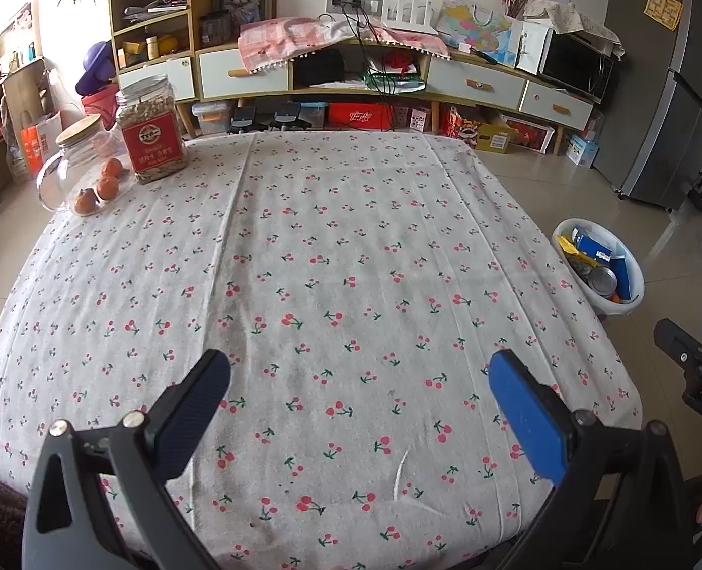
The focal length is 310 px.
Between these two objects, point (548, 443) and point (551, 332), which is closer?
point (548, 443)

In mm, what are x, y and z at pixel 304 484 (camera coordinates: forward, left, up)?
(177, 32, -135)

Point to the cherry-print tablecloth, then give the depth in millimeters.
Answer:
(321, 261), 307 millimeters

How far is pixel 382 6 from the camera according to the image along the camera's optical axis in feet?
3.048

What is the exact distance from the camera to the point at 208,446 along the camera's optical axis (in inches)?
7.23

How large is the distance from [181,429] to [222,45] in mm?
1322

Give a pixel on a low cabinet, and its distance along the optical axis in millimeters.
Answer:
[371, 80], 1010 millimeters

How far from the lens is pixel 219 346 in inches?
9.32

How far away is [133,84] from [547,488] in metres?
0.673

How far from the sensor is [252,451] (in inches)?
7.40

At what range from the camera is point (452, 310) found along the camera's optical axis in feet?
0.908

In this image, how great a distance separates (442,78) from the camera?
1022 millimetres

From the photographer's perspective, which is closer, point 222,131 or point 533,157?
point 222,131

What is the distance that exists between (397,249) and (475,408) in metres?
0.180

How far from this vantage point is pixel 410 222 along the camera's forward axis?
1.161 ft

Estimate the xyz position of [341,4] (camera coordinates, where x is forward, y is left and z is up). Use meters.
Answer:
(0.917, 0.048, 1.196)

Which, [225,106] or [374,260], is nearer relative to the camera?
[374,260]

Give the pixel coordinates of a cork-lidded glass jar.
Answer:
(72, 161)

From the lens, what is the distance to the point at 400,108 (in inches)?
47.99

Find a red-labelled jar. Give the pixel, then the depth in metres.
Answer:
[151, 138], 0.337 metres

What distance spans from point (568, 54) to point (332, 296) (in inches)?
60.21
